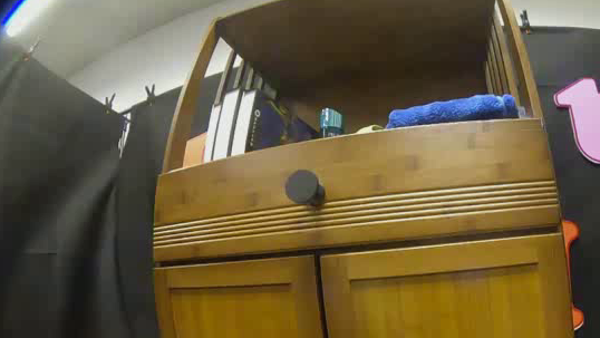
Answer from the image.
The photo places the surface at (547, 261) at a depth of 0.293 m.
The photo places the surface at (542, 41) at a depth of 0.984 m.
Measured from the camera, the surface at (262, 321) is 0.418 m away.
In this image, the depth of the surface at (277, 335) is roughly 0.404 m.
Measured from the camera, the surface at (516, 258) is 0.309 m away.
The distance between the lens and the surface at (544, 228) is 0.312 m.
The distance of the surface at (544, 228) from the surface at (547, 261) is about 0.044 m.
